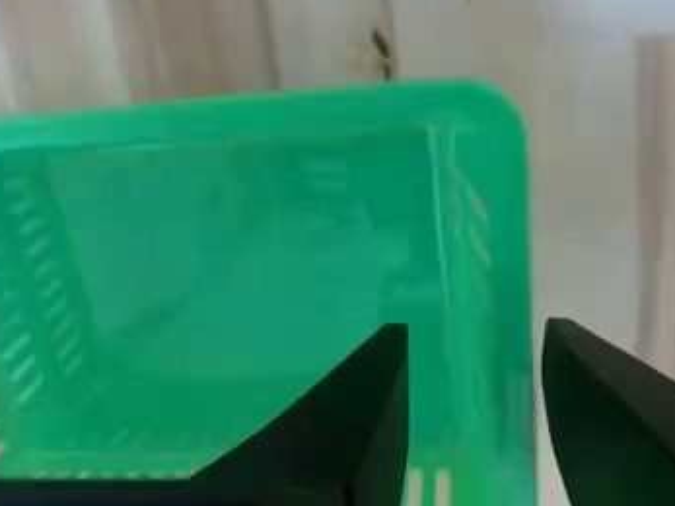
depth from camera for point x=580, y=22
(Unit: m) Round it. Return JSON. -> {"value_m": 0.12}
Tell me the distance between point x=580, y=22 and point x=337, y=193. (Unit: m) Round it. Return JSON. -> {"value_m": 0.06}
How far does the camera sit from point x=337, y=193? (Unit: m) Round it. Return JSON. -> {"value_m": 0.14}
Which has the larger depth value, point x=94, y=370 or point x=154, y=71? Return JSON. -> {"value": "point x=94, y=370"}
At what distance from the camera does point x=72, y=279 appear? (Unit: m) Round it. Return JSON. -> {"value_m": 0.16}
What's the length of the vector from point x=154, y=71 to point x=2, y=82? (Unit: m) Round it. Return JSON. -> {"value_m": 0.04}
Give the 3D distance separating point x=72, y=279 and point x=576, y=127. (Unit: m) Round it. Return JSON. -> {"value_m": 0.12}
